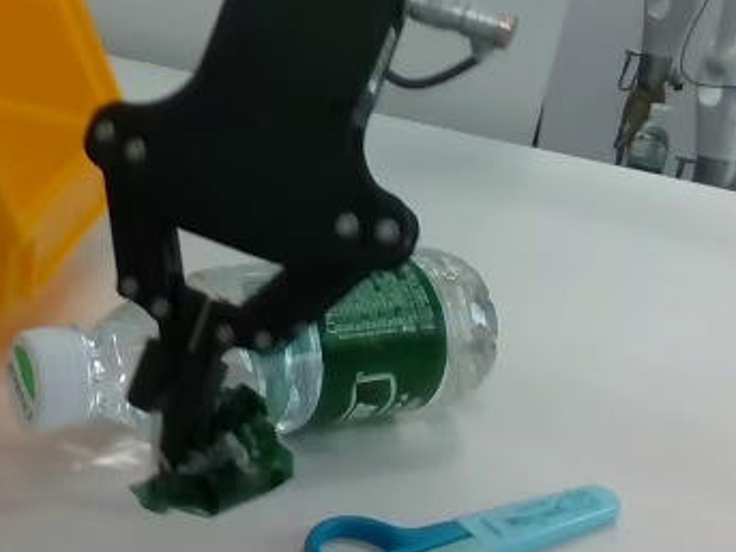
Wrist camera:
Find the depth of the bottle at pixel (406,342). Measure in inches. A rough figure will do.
18 in
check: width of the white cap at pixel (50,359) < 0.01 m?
no
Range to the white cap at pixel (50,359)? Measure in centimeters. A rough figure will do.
41 cm
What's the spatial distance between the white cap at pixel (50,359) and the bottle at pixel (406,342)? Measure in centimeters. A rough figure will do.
13 cm
